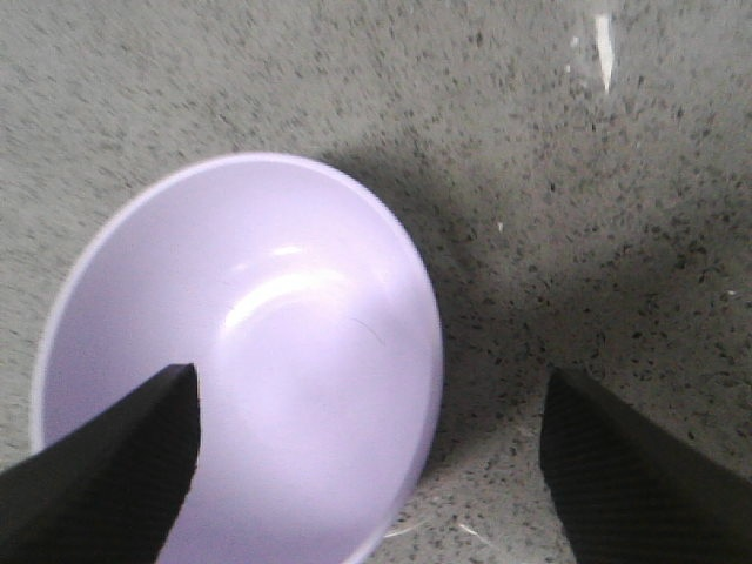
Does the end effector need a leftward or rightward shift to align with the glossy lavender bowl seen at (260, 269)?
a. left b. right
a.
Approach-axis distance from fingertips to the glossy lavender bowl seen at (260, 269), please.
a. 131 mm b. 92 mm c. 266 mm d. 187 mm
b.
